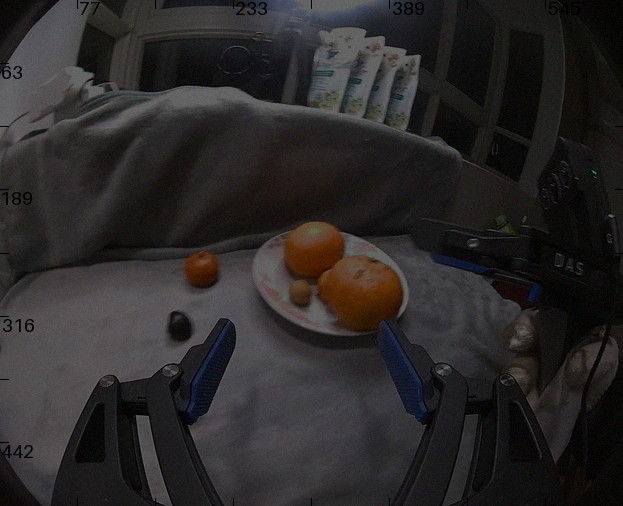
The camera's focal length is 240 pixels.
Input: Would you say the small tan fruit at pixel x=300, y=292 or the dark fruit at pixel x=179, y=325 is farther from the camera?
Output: small tan fruit
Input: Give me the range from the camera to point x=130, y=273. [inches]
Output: 9.4
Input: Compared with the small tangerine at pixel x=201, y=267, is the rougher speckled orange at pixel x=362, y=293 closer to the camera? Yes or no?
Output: yes
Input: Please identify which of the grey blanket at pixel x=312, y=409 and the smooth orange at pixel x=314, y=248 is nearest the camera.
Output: grey blanket
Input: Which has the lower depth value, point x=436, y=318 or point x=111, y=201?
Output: point x=111, y=201
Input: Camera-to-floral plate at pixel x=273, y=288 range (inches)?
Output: 9.6
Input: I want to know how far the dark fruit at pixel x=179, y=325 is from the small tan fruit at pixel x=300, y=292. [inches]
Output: 4.9
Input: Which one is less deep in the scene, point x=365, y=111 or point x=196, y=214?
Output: point x=196, y=214
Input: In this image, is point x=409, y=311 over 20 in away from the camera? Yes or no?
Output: no
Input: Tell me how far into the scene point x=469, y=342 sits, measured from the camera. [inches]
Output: 9.1
